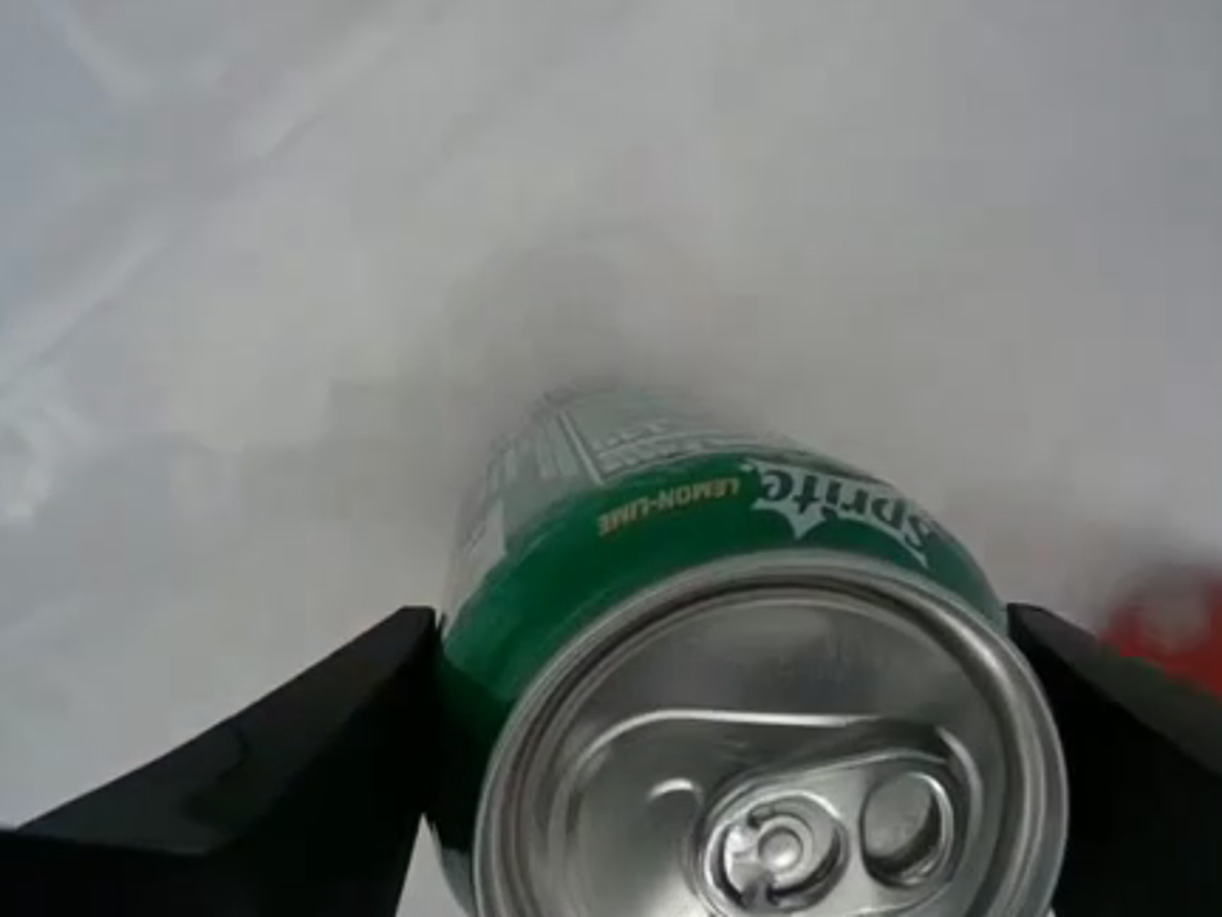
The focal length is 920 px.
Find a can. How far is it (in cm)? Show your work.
Location: (751, 813)
Edge pixels: (442, 691), (1039, 691)
Apparent size = 1039 − 442 = 597 px
Real size ≈ 5.7 cm
Distance from the camera = focal length × real size ÷ apparent size = 920 × 5.7 ÷ 597 = 8.8 cm
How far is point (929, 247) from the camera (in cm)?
21.8
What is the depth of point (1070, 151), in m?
0.216
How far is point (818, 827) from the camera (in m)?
0.088
